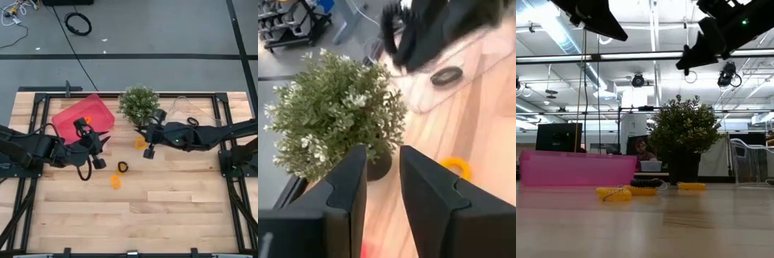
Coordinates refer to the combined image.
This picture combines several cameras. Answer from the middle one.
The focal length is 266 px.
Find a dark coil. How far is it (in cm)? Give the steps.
Location: (446, 77)
Edge pixels: (432, 81), (462, 70)
Span in pixels = sqrt((462 - 432)**2 + (81 - 70)**2) = 32 px
Real span ~ 5.9 cm
Distance = focal length * real span / span in pixels = 266 * 5.9 / 32 = 49.0 cm
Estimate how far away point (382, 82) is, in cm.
35.6
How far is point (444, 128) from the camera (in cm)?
45.0
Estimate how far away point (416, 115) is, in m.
0.50
